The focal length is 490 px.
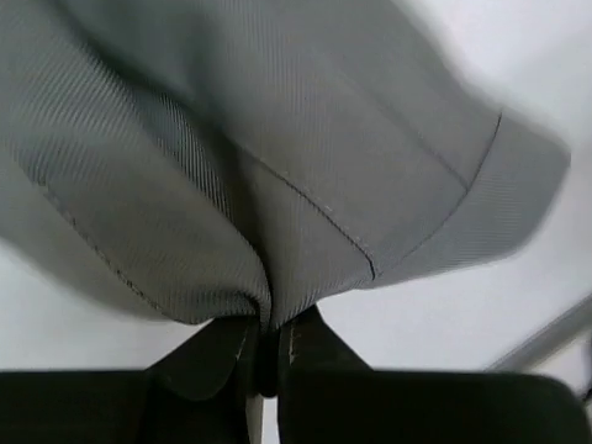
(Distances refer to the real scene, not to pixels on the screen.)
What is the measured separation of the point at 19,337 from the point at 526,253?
15.72 inches

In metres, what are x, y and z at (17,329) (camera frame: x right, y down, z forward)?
(-0.167, 0.065, 0.286)

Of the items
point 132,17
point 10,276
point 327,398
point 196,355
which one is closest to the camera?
point 327,398

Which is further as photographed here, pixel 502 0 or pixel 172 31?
pixel 502 0

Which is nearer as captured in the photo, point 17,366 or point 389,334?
point 17,366

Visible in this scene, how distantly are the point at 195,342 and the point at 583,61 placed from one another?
431 millimetres

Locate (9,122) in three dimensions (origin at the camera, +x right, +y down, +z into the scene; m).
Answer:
(-0.097, -0.034, 0.163)

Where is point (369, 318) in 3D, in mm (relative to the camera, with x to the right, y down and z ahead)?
(58, 76, 380)

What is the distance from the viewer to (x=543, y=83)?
1.279ft

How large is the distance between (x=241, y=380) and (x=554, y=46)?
410 mm

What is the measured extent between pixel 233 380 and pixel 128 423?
3.8 centimetres

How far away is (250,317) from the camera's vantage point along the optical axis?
0.108 meters

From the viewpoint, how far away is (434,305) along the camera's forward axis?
1.319 ft

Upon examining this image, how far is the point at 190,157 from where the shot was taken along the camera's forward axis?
0.622ft

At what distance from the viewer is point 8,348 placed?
0.287m

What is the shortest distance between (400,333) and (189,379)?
345mm

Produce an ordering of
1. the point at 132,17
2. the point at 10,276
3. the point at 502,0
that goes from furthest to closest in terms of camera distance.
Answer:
the point at 502,0
the point at 10,276
the point at 132,17

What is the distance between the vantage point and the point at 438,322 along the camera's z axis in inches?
16.08

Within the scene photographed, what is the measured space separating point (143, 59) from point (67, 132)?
0.052 meters

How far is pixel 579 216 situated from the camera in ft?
1.451

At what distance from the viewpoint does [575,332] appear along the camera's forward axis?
1.568 feet

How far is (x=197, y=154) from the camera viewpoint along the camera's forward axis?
0.190 meters

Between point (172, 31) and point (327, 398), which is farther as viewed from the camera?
point (172, 31)
